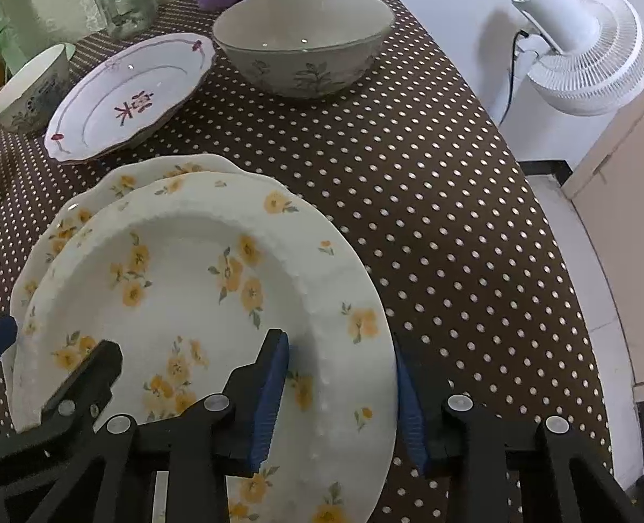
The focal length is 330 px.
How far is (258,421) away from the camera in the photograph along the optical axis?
0.251ft

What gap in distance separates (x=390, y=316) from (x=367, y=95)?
17.5 centimetres

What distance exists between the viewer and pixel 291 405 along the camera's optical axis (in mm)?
111

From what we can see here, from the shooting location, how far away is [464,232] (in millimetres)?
185

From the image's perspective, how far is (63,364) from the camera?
0.131 meters

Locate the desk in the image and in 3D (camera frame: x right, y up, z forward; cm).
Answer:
(419, 210), at (5.8, 3.1, 19.1)

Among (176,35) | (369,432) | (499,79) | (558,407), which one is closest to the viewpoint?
(369,432)

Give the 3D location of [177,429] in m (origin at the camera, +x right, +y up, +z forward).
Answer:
(-0.035, -0.040, 0.067)

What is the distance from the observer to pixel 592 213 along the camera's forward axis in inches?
36.22

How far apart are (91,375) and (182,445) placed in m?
0.067

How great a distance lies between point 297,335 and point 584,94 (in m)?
0.560

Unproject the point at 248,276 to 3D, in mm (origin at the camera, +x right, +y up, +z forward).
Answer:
(-31, -6, 138)

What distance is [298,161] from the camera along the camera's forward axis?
0.210 metres

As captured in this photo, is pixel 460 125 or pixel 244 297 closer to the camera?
pixel 244 297

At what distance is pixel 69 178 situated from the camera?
22.2 centimetres

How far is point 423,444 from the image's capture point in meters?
0.068

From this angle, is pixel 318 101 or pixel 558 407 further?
pixel 318 101

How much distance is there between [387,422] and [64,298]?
0.544ft
